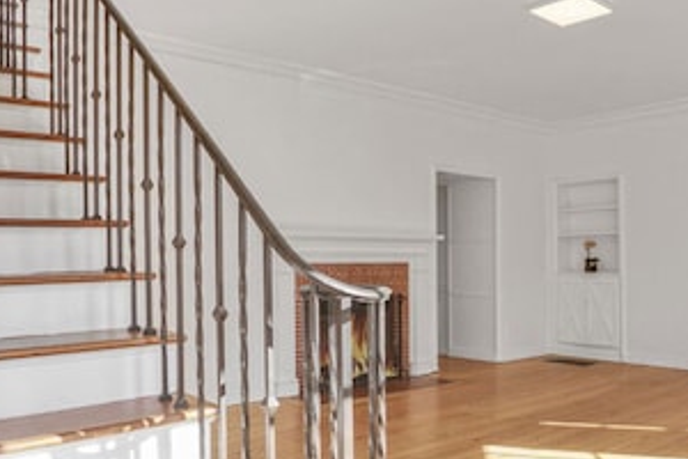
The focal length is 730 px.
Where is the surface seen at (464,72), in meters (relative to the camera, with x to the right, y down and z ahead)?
(1.06, -1.34, 6.21)

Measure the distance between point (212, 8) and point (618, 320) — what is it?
16.9ft

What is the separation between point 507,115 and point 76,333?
6.05 metres

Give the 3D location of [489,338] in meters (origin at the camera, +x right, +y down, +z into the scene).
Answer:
(1.60, 1.19, 7.67)

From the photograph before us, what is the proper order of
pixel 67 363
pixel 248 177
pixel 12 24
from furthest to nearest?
pixel 248 177 → pixel 12 24 → pixel 67 363

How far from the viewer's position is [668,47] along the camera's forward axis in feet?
17.3

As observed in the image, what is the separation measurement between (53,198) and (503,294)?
5.49 meters

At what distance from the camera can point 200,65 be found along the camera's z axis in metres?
5.76

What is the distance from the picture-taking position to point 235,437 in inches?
182

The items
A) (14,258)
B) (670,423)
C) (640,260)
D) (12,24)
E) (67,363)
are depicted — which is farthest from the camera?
(640,260)

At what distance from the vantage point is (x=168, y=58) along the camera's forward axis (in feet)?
18.3

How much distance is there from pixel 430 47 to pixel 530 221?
3145 millimetres

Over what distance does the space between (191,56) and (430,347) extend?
3400 millimetres

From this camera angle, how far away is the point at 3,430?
2002 millimetres

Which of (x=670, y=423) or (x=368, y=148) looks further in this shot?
(x=368, y=148)

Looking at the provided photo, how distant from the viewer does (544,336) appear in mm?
8022

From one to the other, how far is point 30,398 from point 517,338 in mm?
6307

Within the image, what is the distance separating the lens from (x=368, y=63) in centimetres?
605

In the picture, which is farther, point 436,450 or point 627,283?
point 627,283

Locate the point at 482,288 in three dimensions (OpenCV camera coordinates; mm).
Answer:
(1546, 648, 7799)

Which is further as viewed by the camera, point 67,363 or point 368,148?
point 368,148

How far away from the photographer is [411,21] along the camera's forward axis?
501cm

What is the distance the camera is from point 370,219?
21.9ft
